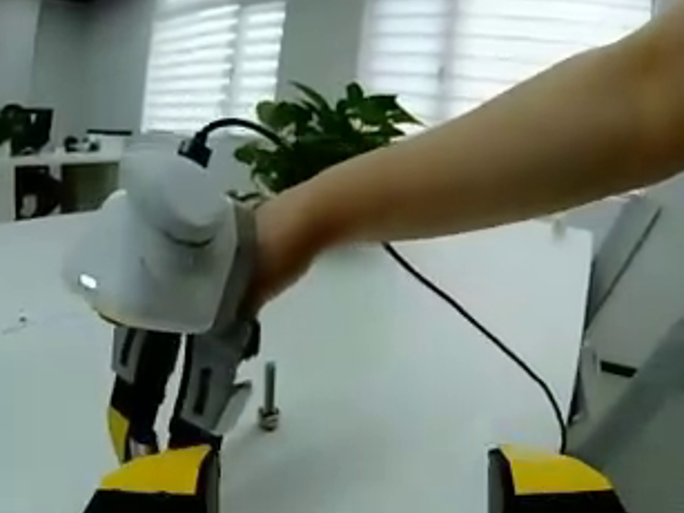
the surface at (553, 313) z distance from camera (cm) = 77
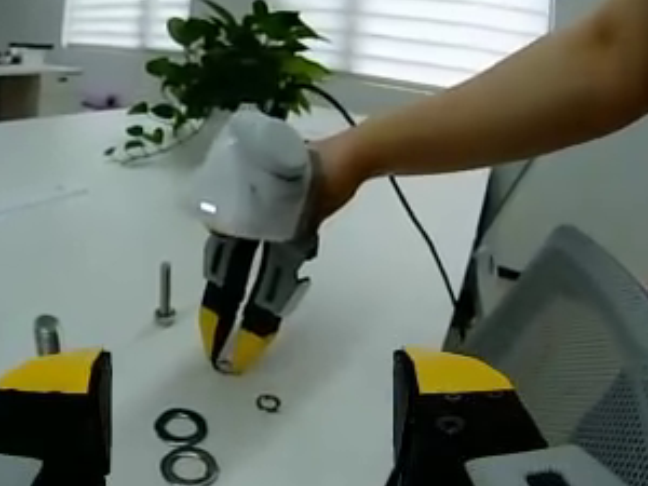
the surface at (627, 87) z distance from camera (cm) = 25
